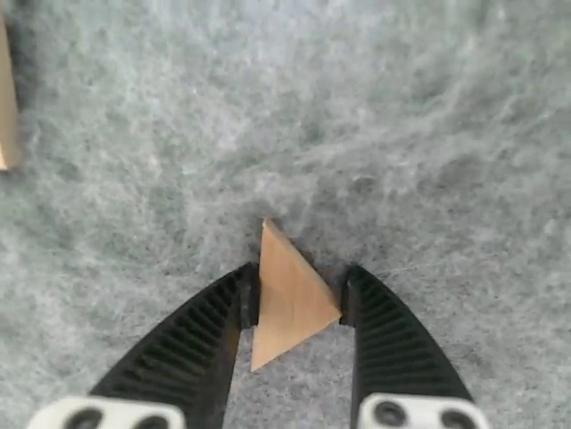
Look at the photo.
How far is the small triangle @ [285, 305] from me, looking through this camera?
The depth is 114 mm.
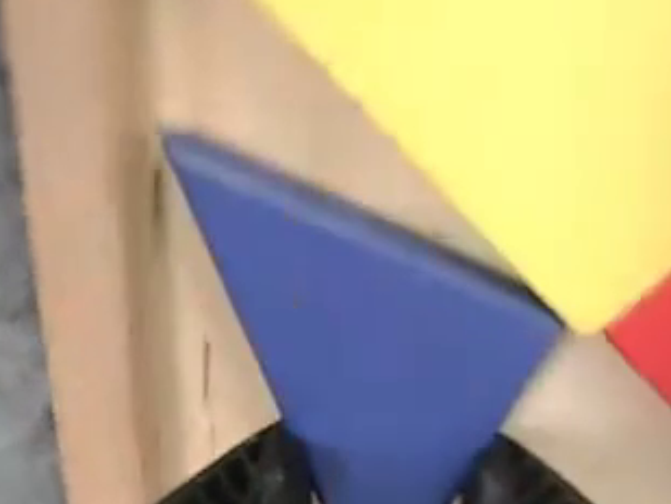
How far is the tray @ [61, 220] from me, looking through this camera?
The depth is 110 mm.
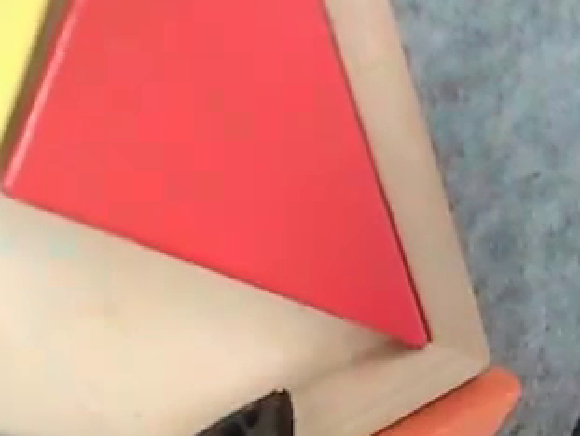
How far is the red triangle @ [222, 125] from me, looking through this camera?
The depth is 133 mm.
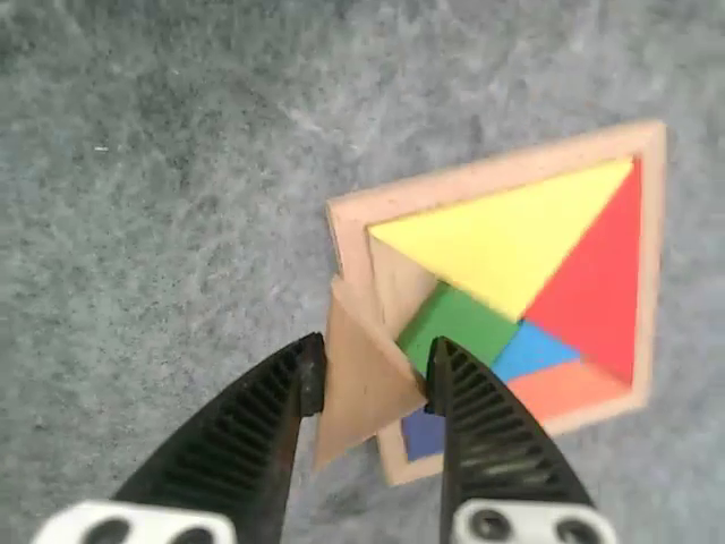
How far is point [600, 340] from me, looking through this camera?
The depth is 226 mm.
